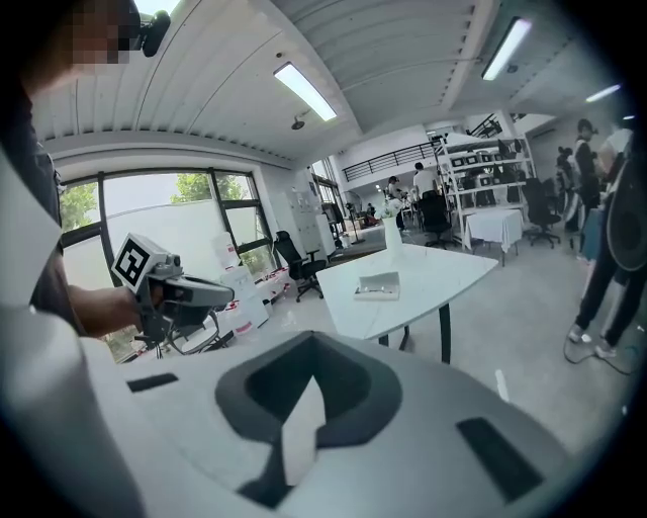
**Is the point at <309, 244> further away from the camera than the case seen at <380, 287>? Return a boolean.**
True

**Are the camera and the point at <310, 274> more than 100 cm apart? Return a boolean.**
True

**Checking: how far is the point at <202, 207> from the case seen at <380, 287>? Report lengths in cm.**
271 cm

**Please compute the straight-line distance between the point at <327, 236> and the point at <309, 244>. Report lengths in cm.**
81 cm

**need distance the point at <310, 274> to the point at <279, 160>
Report lengths in cm.**
283 cm

**Camera-to-point at <327, 236> range? Report lengths in cm.**
377 cm

**Order the point at <207, 192> and the point at <279, 160> by distance to the camera: which is closest?**
The point at <207, 192>

**Does the camera see the point at <286, 168> at a greater distance than the point at <202, 207>? Return a boolean.**
True

